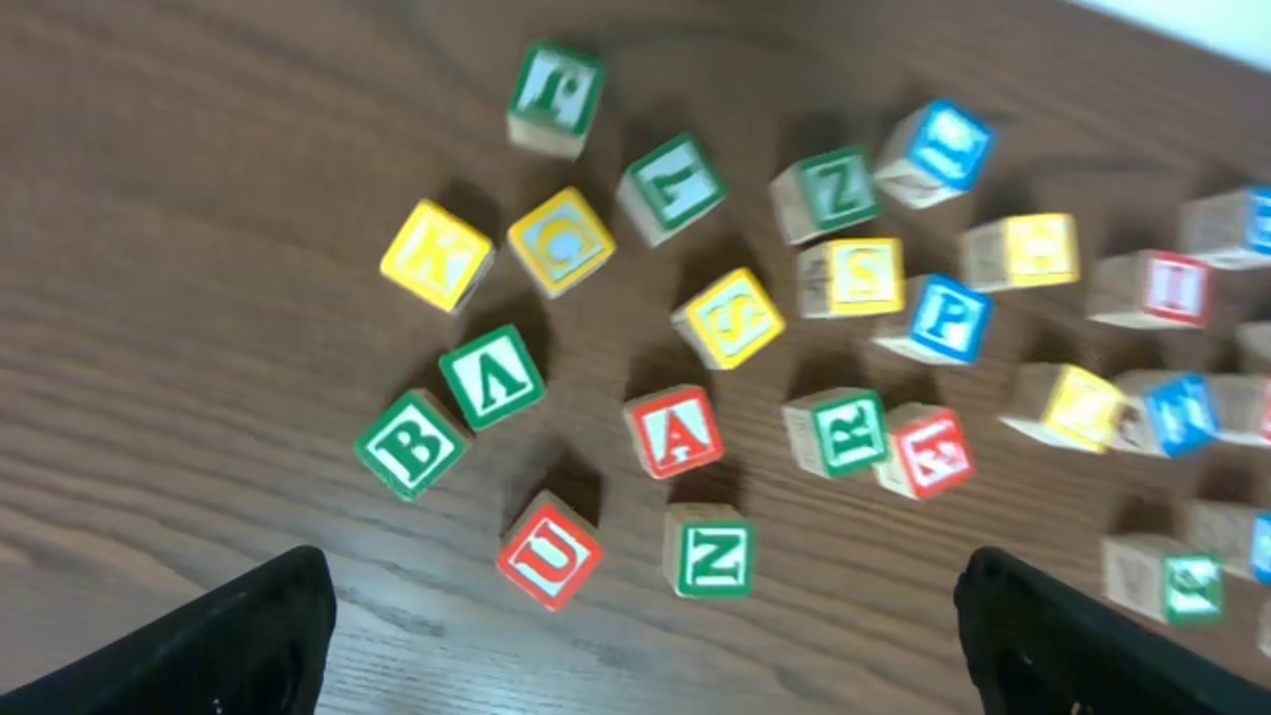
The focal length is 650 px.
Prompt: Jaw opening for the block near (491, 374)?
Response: Around 1.2 inches across.

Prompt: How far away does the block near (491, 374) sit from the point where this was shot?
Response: I'd estimate 9.4 inches.

